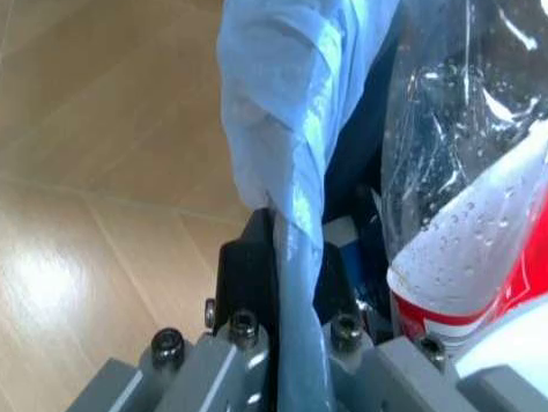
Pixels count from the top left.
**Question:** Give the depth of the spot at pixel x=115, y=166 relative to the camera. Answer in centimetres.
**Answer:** around 82.3cm

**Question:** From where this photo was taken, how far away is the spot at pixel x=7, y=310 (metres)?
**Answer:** around 0.697m

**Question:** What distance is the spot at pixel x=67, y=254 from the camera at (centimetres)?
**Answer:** around 75.5cm

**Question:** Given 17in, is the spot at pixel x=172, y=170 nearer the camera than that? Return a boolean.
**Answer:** false

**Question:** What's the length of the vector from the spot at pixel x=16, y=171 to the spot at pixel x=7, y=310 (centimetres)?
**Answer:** around 21.4cm

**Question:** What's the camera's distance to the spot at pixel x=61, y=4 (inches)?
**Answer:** around 33.3in

